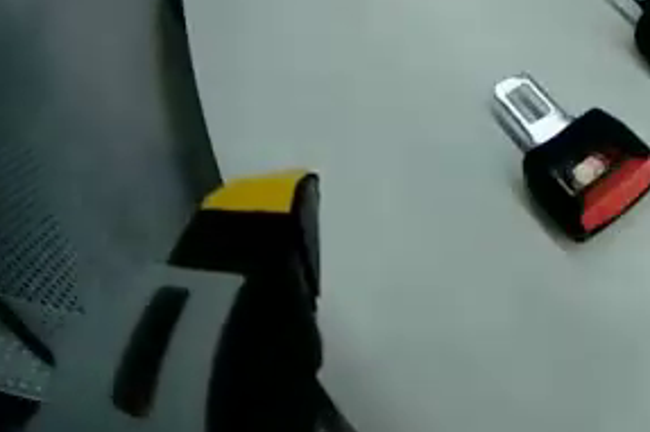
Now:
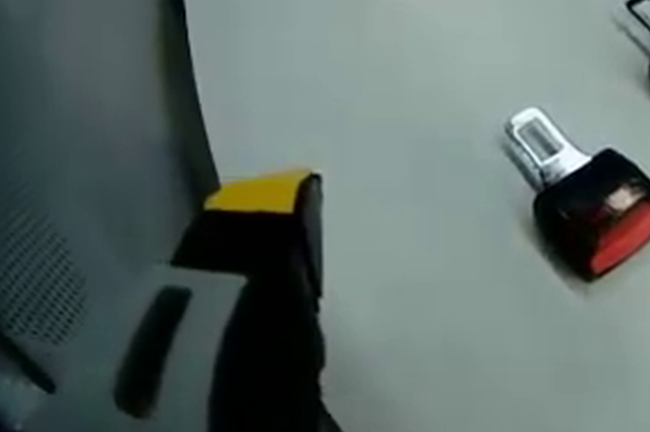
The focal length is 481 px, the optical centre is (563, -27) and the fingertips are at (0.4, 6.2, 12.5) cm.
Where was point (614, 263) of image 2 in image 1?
[605, 222]
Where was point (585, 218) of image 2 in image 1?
[574, 176]
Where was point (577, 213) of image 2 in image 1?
[566, 172]
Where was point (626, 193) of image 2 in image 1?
[614, 151]
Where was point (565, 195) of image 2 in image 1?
[553, 154]
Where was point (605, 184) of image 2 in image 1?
[593, 142]
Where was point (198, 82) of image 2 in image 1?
[195, 69]
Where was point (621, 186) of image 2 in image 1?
[609, 144]
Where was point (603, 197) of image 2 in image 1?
[591, 155]
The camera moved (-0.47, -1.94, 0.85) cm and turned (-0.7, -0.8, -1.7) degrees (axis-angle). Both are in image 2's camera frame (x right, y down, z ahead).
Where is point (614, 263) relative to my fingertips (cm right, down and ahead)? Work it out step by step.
Match in image 1: (605, 222)
Lens distortion: too large to triangulate
Depth ≈ 17.8 cm
Right of the camera ≈ 2.2 cm
Down from the camera ≈ 12.4 cm
From the fingertips = (right, down, depth) - fingertips = (2.2, 12.4, 17.8) - (0.4, 6.2, 12.5) = (1.8, 6.2, 5.3) cm
Would closing now pinch that exact spot? no
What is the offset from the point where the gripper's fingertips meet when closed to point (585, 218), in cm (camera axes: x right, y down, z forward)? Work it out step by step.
Match in image 1: (574, 176)
Lens distortion: too large to triangulate
Depth ≈ 18.0 cm
Right of the camera ≈ 0.9 cm
Down from the camera ≈ 10.1 cm
From the fingertips = (right, down, depth) - fingertips = (0.9, 10.1, 18.0) - (0.4, 6.2, 12.5) = (0.5, 3.9, 5.5) cm
Would closing now pinch that exact spot? no
